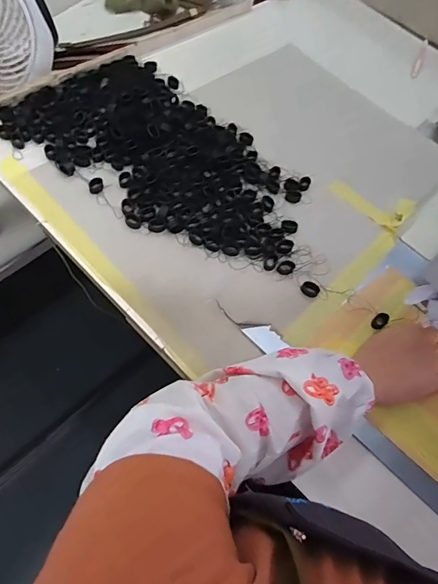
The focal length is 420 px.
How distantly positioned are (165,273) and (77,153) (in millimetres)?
206

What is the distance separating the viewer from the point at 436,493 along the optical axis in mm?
399

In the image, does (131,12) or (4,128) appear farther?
(131,12)

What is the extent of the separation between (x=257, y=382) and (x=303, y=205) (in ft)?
0.941

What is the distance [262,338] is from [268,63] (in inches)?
20.77

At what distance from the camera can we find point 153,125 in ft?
1.802

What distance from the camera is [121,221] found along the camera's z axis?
49.7 centimetres

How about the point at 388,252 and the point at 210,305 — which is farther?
the point at 388,252

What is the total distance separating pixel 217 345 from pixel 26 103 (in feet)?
1.369

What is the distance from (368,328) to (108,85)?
479 millimetres

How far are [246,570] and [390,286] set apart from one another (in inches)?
15.21

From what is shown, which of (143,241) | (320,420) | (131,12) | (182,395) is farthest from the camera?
(131,12)

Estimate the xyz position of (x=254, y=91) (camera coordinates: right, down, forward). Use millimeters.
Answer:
(65, -368, 770)

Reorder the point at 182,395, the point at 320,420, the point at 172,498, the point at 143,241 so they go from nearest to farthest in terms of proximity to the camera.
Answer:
the point at 172,498, the point at 182,395, the point at 320,420, the point at 143,241

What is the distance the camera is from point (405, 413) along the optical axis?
1.417 ft

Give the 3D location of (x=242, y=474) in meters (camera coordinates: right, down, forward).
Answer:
(0.018, 0.138, 0.316)

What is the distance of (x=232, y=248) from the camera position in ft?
1.649

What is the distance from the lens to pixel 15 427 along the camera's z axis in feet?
3.587

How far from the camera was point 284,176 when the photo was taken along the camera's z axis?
0.569 meters

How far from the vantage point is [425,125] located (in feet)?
2.270

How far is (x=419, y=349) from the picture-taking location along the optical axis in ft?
1.392

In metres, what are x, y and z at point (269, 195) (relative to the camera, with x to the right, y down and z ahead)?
(0.066, -0.127, 0.552)
